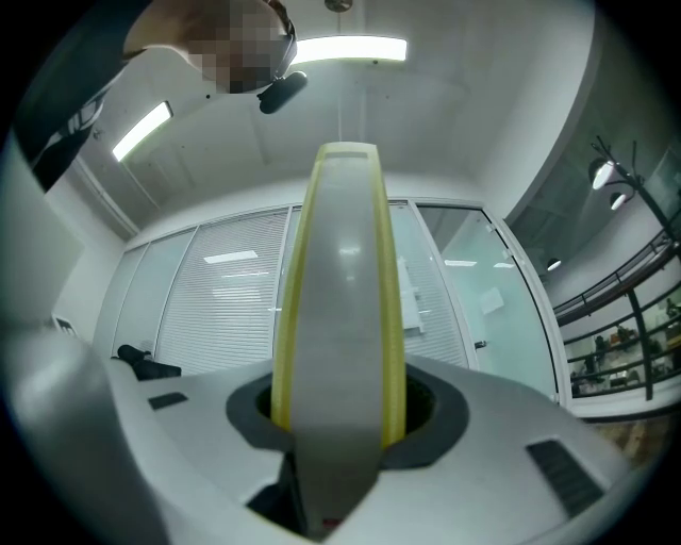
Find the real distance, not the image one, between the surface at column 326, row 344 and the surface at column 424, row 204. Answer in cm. Measured point to point, the surface at column 326, row 344 and the surface at column 424, row 204 are 171.3 cm apart.
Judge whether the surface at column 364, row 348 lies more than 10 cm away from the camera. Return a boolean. False
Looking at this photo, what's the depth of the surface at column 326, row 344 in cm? From where the picture was taken, the surface at column 326, row 344 is about 6.6 cm away.
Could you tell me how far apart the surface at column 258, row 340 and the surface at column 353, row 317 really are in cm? The distance separating the surface at column 258, row 340 and the surface at column 353, row 317 is roughly 98.2 cm.
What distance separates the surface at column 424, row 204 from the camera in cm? The distance between the camera and the surface at column 424, row 204 comes out to 142.2 cm.
